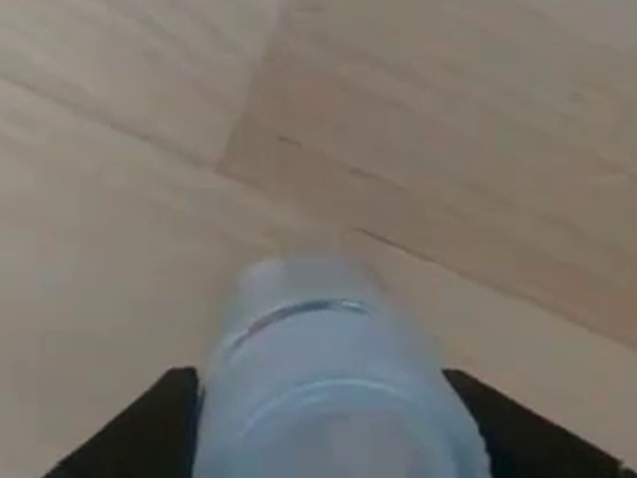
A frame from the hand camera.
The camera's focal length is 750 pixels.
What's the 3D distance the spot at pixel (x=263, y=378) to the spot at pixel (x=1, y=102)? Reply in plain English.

About 0.077 m, straight-line.

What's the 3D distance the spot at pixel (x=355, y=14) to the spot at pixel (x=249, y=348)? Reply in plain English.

About 0.067 m, straight-line.

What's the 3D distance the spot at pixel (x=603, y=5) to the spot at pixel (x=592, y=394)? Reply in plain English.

About 0.071 m, straight-line.

